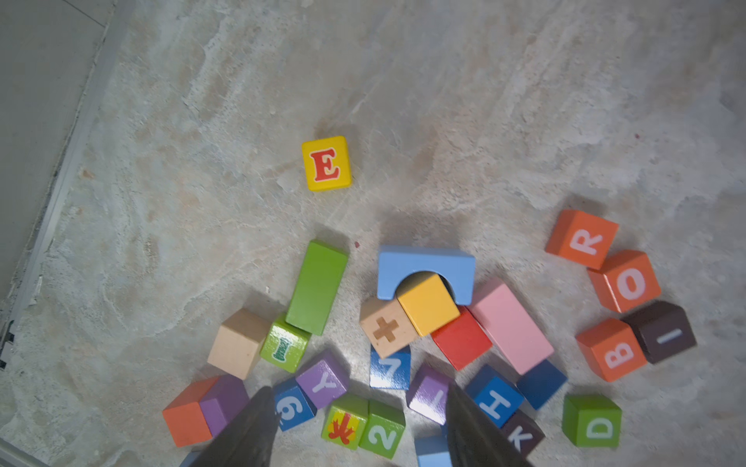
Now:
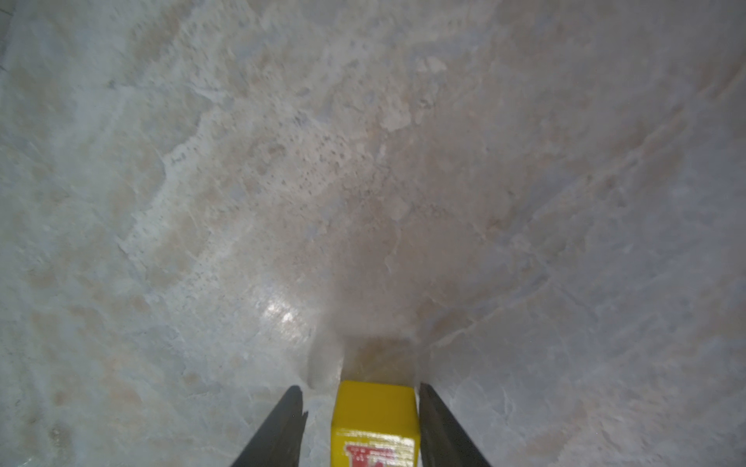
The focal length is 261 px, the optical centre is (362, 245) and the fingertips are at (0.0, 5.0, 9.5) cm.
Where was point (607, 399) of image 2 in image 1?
[444, 119]
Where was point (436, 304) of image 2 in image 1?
[346, 89]
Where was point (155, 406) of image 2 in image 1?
[208, 203]
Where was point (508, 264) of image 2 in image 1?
[373, 58]
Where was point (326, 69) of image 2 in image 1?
out of view
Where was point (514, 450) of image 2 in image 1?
[409, 168]
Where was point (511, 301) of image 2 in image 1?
[380, 77]
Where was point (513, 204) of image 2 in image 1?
[367, 27]
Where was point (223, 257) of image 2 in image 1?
[237, 93]
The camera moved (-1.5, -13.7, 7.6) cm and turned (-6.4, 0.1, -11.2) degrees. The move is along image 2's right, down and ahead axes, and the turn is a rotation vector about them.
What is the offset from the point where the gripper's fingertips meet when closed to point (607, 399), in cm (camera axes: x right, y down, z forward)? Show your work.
In image 1: (444, 119)
Lens distortion: small, but non-square pixels can throw off triangulation
Depth by eye: about 9.2 cm
Right of the camera: about 8.7 cm
Down from the camera: about 5.0 cm
Offset = (right, down, depth) - fingertips = (8.7, 5.0, 9.2) - (0.0, 5.0, 9.5) = (8.7, 0.0, -0.3) cm
Would closing now pinch that exact spot? no
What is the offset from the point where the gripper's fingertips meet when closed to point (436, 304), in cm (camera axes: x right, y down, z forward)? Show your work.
In image 1: (346, 89)
Lens distortion: small, but non-square pixels can throw off triangulation
Depth by eye: about 8.9 cm
Right of the camera = (x - centre x) * depth / focal length = (436 - 362) * 8.9 / 261 = 2.5 cm
Down from the camera = (y - centre y) * depth / focal length = (304 - 245) * 8.9 / 261 = 2.0 cm
Offset = (right, down, depth) - fingertips = (2.5, 2.0, 8.9) - (0.0, 5.0, 9.5) = (2.5, -3.0, -0.6) cm
Would closing now pinch that exact spot? no
